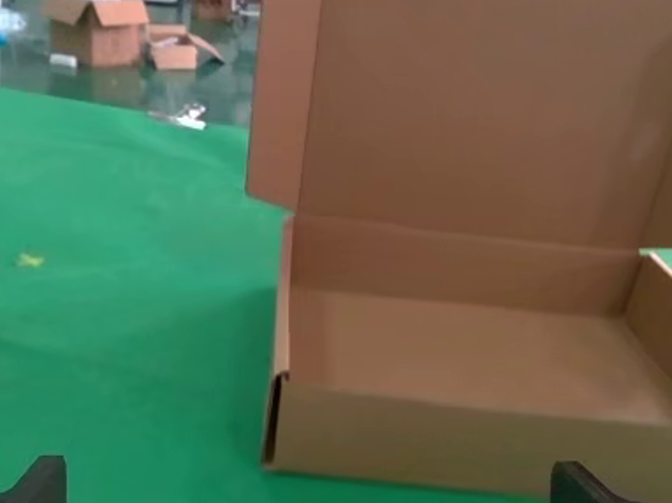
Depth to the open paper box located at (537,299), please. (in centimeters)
That's 46.6 cm.
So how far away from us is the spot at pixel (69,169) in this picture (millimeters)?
Somewhere near 577 mm.
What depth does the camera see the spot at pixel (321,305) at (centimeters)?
The depth is 44.0 cm.
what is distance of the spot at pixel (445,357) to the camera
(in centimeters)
Somewhere near 41.1 cm.
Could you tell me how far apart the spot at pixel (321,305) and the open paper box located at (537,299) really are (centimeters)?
Roughly 14.4 cm in a straight line.
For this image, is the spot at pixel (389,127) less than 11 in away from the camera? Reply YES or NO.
NO.
